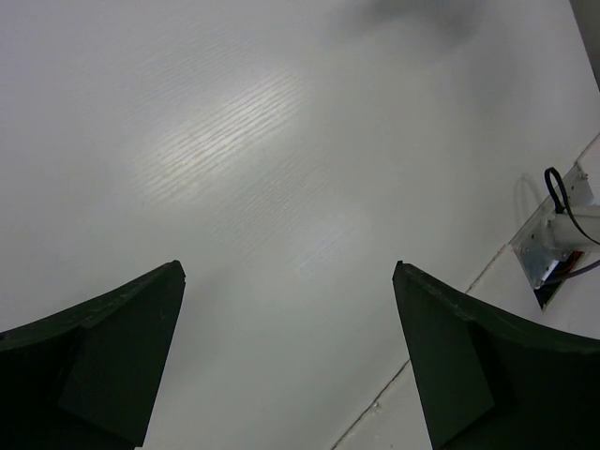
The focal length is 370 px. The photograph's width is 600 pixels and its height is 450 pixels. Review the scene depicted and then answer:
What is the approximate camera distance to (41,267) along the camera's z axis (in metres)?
0.270

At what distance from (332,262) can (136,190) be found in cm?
19.8

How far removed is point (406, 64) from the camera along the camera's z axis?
418mm

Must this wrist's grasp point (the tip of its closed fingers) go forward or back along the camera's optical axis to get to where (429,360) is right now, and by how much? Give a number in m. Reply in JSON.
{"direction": "back", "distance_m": 0.040}

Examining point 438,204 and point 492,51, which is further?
point 492,51

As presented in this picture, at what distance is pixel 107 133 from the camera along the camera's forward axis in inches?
11.28

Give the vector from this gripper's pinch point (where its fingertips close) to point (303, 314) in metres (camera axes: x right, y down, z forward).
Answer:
(0.006, 0.071, 0.219)

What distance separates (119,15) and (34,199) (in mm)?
157

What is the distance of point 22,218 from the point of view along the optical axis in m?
0.264

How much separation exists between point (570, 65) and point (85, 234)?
2.275ft

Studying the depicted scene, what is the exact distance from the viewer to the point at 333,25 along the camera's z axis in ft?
1.226

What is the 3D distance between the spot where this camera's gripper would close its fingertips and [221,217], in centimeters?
19.3

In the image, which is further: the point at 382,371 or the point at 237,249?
the point at 382,371

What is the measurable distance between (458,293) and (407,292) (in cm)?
2.7

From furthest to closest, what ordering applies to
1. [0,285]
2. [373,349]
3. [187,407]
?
[373,349] → [187,407] → [0,285]

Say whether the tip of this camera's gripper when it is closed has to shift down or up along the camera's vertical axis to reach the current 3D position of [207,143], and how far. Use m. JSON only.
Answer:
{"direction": "up", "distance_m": 0.090}

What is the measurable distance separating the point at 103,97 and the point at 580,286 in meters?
0.702

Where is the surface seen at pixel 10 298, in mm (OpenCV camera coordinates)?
(-211, 53, 262)

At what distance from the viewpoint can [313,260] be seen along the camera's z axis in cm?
37.2

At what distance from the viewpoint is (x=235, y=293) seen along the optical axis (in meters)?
0.336

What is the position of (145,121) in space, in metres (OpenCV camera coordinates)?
(-0.129, -0.085, 0.298)

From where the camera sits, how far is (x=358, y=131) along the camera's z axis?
39.1 cm

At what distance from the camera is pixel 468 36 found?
461mm

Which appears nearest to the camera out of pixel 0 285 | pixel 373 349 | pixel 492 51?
pixel 0 285

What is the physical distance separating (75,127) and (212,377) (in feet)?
0.773

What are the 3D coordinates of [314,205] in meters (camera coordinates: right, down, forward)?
(0.011, -0.020, 0.370)

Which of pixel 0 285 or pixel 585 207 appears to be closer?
pixel 0 285
